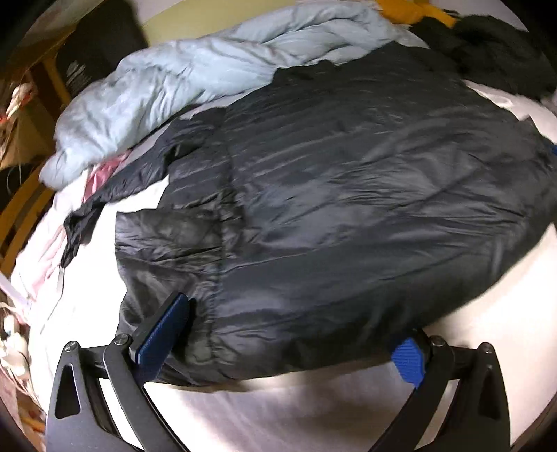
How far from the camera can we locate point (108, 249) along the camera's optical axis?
0.701 ft

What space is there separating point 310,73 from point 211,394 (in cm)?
56.5

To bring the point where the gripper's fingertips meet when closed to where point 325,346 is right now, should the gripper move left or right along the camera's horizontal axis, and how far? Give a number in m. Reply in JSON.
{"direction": "right", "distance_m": 0.023}

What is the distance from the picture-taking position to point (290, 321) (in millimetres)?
93

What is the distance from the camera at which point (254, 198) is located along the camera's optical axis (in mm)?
157

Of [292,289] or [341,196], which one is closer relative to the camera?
[292,289]

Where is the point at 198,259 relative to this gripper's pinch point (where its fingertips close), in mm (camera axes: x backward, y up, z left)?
(-2, 16, 51)

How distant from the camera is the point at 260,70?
0.453 m

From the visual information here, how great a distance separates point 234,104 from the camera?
15.57 inches

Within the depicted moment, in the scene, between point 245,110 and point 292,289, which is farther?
point 245,110

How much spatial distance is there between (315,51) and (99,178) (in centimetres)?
75.6

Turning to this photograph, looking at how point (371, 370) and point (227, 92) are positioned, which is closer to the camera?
point (371, 370)

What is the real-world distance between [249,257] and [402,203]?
3.83 inches

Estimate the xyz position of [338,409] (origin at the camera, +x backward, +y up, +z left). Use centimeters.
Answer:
(-7.8, -9.1, -3.1)

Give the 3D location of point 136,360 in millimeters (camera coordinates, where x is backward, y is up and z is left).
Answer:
(-56, -48, 52)

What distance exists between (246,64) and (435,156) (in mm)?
544

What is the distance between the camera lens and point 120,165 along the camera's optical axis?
0.522 meters

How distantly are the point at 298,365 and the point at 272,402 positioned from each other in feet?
0.102

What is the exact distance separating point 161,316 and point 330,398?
0.308 ft

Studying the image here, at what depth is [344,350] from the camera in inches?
3.40

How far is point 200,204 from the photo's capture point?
173mm

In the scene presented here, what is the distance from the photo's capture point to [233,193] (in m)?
0.172

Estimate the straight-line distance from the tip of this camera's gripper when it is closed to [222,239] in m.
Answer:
0.048

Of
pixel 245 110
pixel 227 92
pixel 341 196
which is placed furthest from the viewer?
pixel 227 92

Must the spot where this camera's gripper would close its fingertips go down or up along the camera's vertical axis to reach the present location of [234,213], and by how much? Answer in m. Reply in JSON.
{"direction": "up", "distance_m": 0.048}

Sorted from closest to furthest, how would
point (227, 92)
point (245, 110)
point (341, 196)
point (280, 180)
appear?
point (341, 196), point (280, 180), point (245, 110), point (227, 92)

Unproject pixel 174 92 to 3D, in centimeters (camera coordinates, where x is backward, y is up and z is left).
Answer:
(-50.5, 43.4, 31.7)
